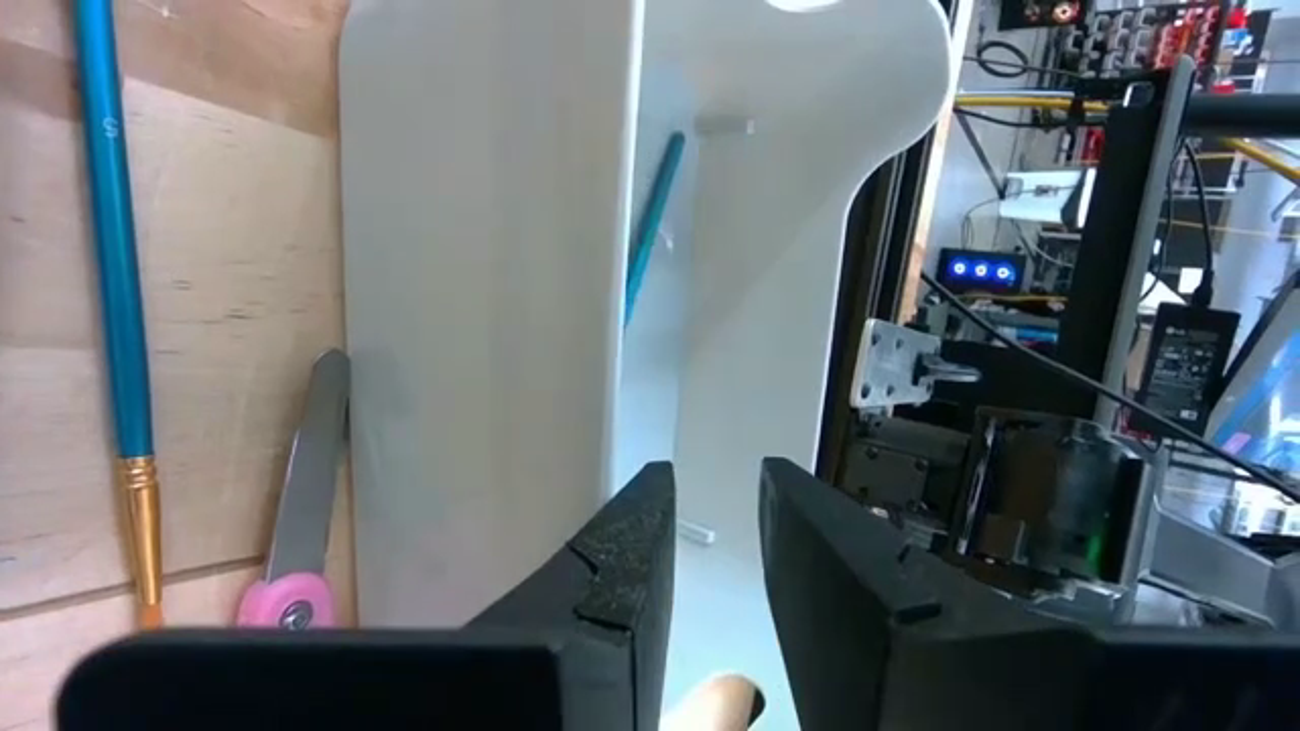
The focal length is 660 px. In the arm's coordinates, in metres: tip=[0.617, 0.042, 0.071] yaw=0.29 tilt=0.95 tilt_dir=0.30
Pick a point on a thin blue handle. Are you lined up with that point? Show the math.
Thin blue handle: at (96, 47)
Spot straight below the gripper: (414, 387)
Gap right in the picture ≈ -0.045 m
Gap up in the picture ≈ 0.069 m
Picture right, in the arm's axes = (cos(yaw), sin(yaw)) = (cos(0.29), sin(0.29)) = (0.958, 0.286)
Picture up, in the arm's axes = (-sin(yaw), cos(yaw)) = (-0.286, 0.958)
Move = gap right · picture right + gap up · picture up = -0.045 · (0.958, 0.286) + 0.069 · (-0.286, 0.958) = (-0.063, 0.053) m
Target = tip + move = (0.617, 0.042) + (-0.063, 0.053) = (0.554, 0.095) m
Length of the move = √((-0.063)² + 0.053²) = 0.082 m
Lined up (within 0.02 m)? 0.082 ≥ 0.02, so no
